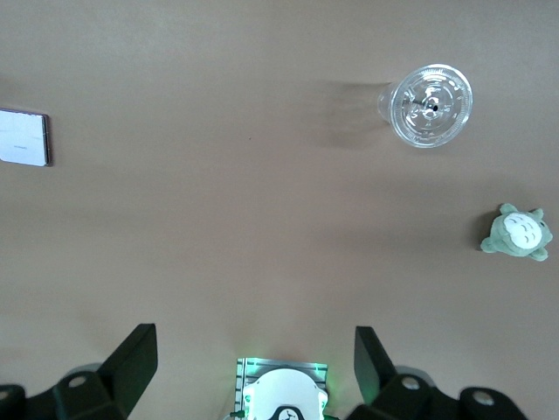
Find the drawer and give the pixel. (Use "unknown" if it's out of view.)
unknown

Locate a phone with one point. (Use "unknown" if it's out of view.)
(24, 137)

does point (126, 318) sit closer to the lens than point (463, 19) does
No.

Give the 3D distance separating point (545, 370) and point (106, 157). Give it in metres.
Around 0.994 metres.

